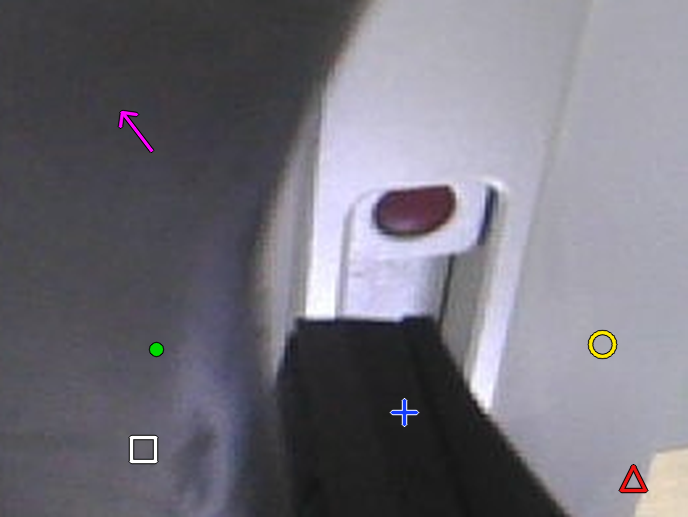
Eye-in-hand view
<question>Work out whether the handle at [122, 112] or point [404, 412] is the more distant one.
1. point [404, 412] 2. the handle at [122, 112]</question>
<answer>1</answer>
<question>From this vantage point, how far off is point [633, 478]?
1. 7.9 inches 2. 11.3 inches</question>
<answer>2</answer>
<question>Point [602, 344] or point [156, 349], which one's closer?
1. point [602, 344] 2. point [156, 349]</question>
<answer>2</answer>
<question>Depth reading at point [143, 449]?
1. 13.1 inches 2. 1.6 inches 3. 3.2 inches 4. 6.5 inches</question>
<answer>3</answer>
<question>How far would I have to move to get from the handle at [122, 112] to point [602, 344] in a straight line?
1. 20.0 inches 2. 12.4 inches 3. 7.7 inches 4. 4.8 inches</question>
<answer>3</answer>
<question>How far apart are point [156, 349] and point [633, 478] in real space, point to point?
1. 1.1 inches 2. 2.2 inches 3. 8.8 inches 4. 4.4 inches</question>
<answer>3</answer>
